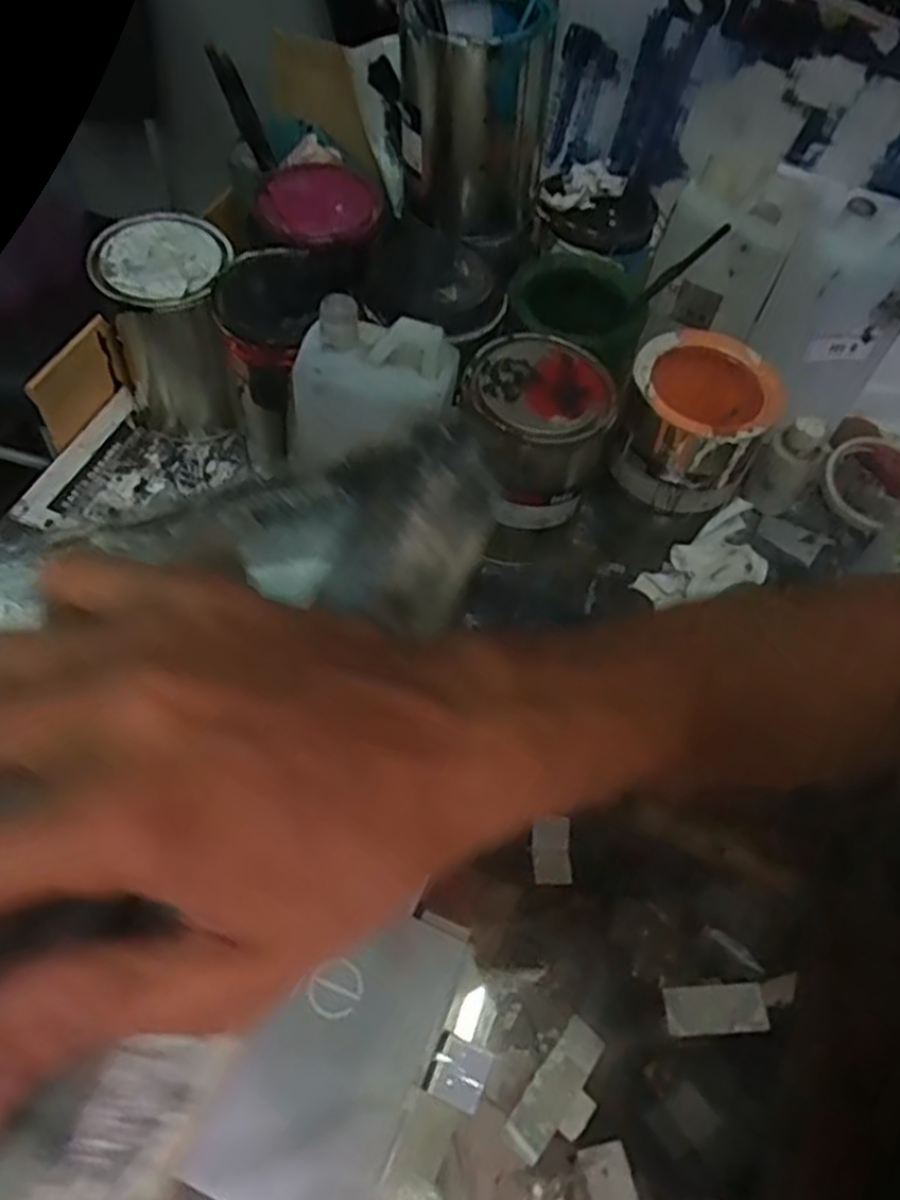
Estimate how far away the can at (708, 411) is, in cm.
62.6
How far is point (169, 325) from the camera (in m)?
0.621
